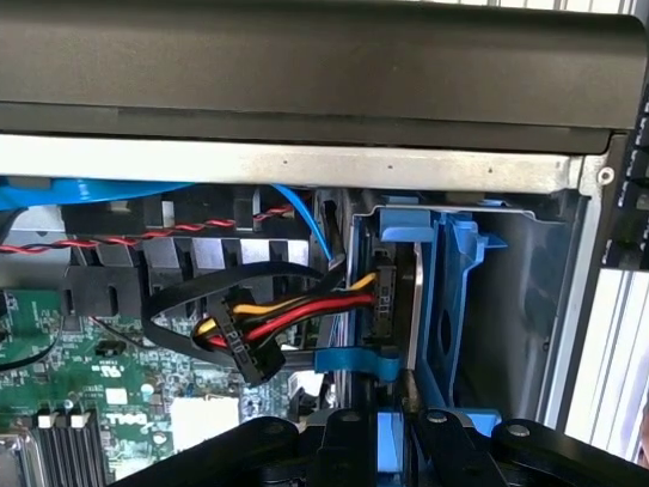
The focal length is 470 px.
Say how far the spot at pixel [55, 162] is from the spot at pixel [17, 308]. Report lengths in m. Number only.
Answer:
0.219
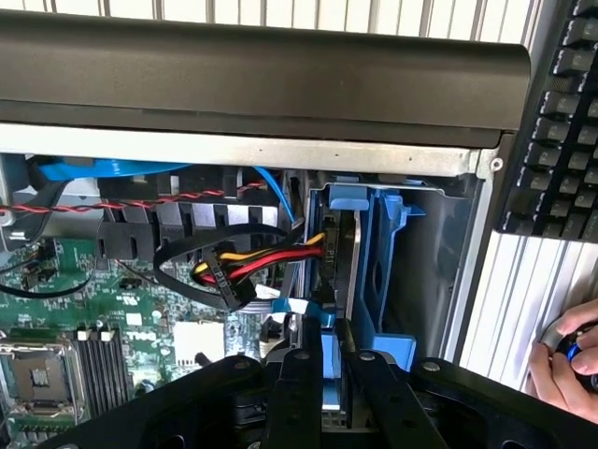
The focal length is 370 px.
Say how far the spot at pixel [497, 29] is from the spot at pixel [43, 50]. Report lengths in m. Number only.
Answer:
0.294
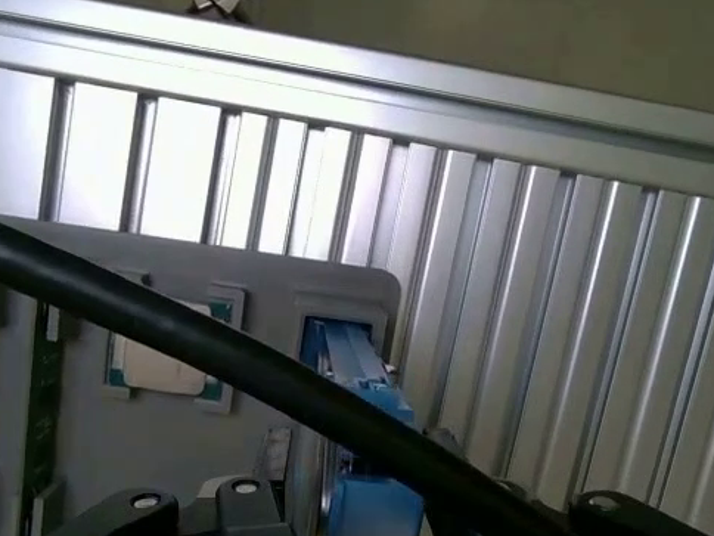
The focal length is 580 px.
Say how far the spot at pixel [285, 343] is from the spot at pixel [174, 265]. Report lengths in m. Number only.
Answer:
0.063
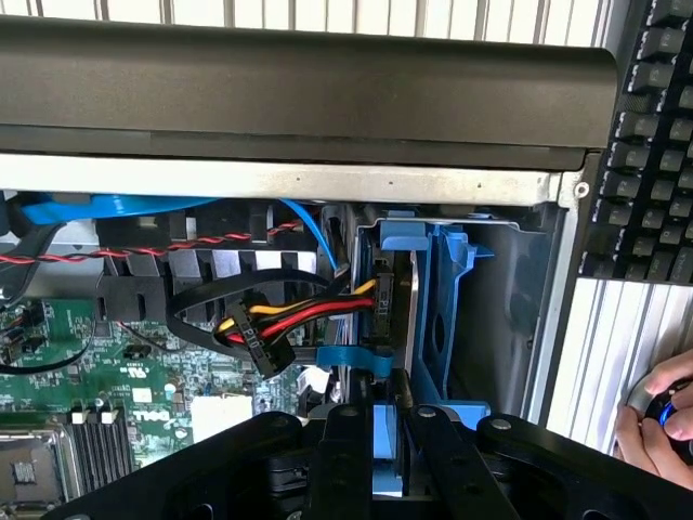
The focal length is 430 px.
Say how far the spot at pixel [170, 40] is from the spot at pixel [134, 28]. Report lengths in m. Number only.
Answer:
0.012
